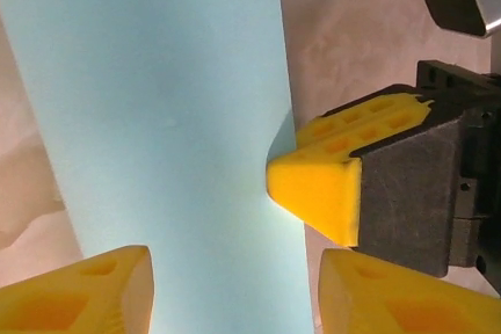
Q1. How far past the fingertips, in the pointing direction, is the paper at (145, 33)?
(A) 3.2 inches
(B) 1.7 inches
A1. (A)

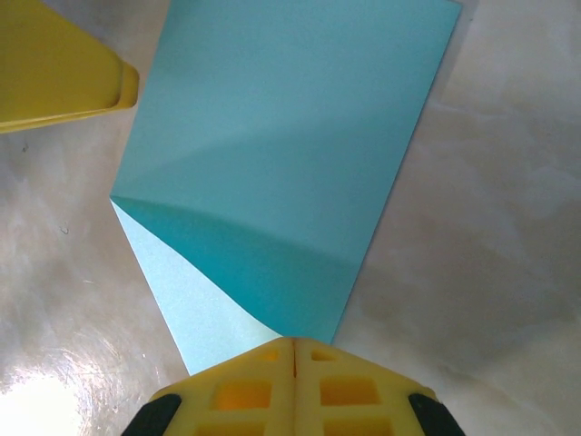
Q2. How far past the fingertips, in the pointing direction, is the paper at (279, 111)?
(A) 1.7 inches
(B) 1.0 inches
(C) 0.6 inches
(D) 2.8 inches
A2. (D)

